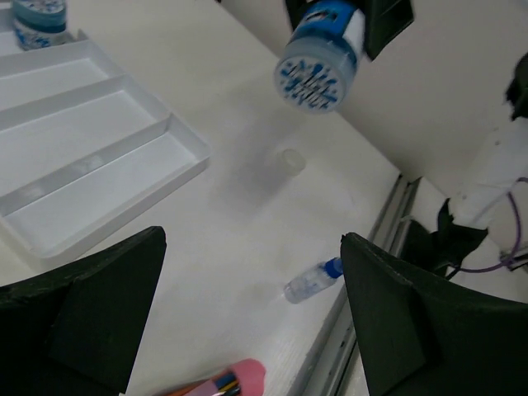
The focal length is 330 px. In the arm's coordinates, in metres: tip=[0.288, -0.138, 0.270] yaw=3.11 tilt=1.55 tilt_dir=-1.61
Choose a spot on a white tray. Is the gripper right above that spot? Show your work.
White tray: pixel (94, 150)
Going straight down, the gripper lands at: (147, 355)
Gap right in the picture ≈ -0.121 m
Gap up in the picture ≈ 0.215 m
Picture right, in the arm's axes = (cos(yaw), sin(yaw)) = (cos(3.11), sin(3.11)) = (-1.000, 0.032)
Picture up, in the arm's axes = (-sin(yaw), cos(yaw)) = (-0.032, -1.000)
Move = gap right × picture right + gap up × picture up = -0.121 × (-1.000, 0.032) + 0.215 × (-0.032, -1.000) = (0.114, -0.219) m
New position = tip + move = (0.288, -0.138) + (0.114, -0.219) = (0.402, -0.357) m
Length of the move = √(0.114² + (-0.219)²) = 0.247 m
Lined up (within 0.02 m)? 0.247 ≥ 0.02, so no
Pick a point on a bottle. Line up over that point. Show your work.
Bottle: pixel (322, 275)
Going straight down, the gripper lands at: (147, 355)
Gap right in the picture ≈ 0.176 m
Gap up in the picture ≈ 0.096 m
Picture right, in the arm's axes = (cos(yaw), sin(yaw)) = (cos(3.11), sin(3.11)) = (-1.000, 0.032)
Picture up, in the arm's axes = (-sin(yaw), cos(yaw)) = (-0.032, -1.000)
Move = gap right × picture right + gap up × picture up = 0.176 × (-1.000, 0.032) + 0.096 × (-0.032, -1.000) = (-0.179, -0.090) m
New position = tip + move = (0.288, -0.138) + (-0.179, -0.090) = (0.109, -0.228) m
Length of the move = √((-0.179)² + (-0.090)²) = 0.200 m
Lined up to begin with (within 0.02 m)? 0.200 ≥ 0.02, so no
